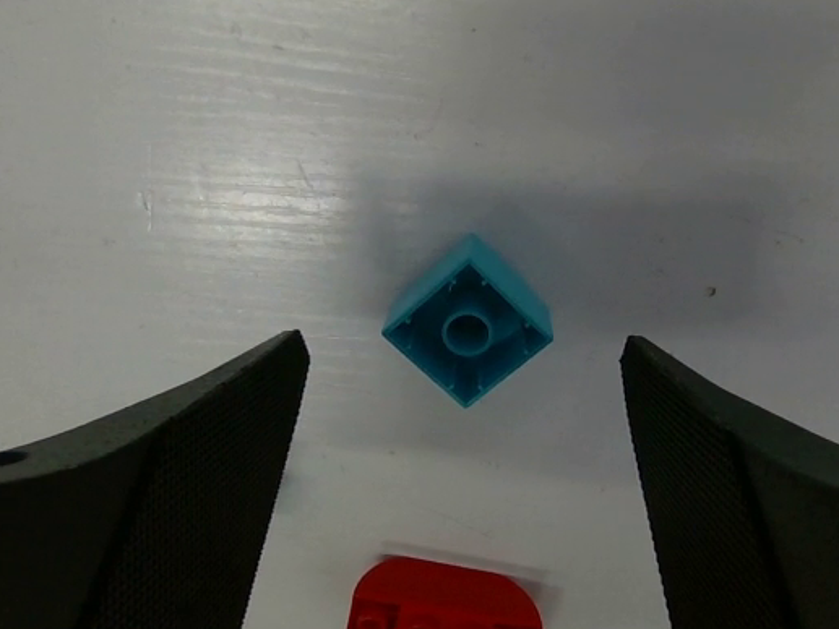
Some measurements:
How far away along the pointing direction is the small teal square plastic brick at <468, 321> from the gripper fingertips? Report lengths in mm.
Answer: 16 mm
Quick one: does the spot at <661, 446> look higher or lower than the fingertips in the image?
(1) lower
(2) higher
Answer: 1
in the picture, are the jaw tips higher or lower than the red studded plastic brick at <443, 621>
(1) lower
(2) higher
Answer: 2
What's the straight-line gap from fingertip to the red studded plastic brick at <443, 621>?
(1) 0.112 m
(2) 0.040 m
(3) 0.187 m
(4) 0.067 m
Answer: 1
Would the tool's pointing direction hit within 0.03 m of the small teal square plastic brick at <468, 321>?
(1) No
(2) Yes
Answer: 2
